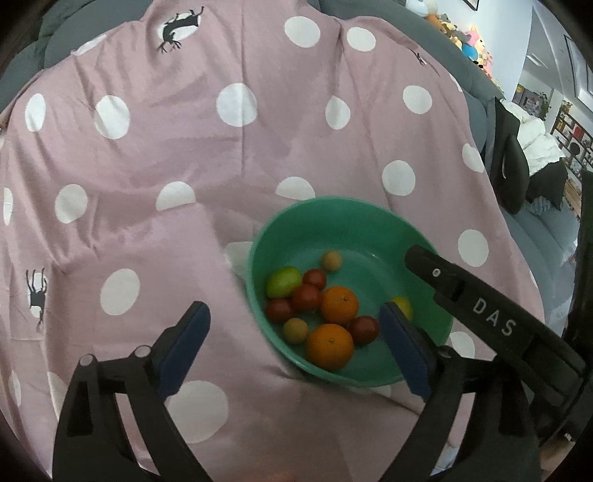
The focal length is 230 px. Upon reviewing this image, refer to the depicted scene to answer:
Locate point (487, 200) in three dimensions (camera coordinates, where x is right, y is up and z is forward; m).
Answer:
(0.370, 0.083, 0.320)

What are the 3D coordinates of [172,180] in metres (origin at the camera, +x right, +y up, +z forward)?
(-0.205, 0.102, 0.325)

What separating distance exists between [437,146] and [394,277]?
0.294 m

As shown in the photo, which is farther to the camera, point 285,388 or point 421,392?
point 285,388

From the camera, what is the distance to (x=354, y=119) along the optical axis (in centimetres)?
39.5

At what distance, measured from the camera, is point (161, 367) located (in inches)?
2.38

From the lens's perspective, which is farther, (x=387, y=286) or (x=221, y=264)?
(x=387, y=286)

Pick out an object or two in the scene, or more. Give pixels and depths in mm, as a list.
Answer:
- tan ball [295, 331]: 206 mm
- bowl [345, 211]: 272 mm
- green fruit [284, 282]: 235 mm

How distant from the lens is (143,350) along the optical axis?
6.5 cm

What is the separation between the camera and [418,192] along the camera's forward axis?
371mm

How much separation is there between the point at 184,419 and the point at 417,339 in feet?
0.697

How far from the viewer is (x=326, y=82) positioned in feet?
1.101

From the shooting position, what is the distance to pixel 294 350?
0.671 ft

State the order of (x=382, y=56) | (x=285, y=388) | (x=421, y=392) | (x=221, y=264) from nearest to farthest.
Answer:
(x=421, y=392) → (x=285, y=388) → (x=221, y=264) → (x=382, y=56)

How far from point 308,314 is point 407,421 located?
16.2cm

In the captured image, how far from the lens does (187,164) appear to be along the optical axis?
0.318m

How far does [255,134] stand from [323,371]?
34.4 centimetres

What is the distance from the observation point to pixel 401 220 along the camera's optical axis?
0.254m
